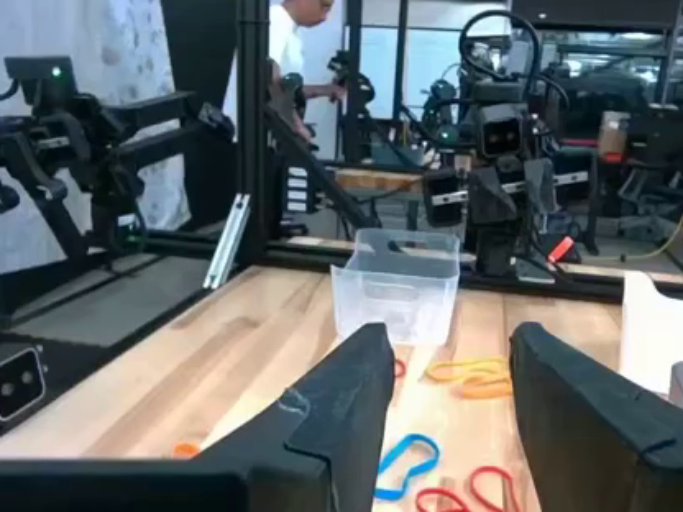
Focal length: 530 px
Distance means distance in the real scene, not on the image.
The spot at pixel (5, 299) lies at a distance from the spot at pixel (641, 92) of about 4.01 m.
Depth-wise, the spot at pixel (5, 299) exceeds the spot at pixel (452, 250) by 1.96 m.
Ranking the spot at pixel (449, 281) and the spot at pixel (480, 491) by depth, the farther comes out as the spot at pixel (449, 281).
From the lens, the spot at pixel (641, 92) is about 3.55 m away.
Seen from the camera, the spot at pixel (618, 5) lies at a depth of 3.36 m.
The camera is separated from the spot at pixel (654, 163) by 3.53 m.
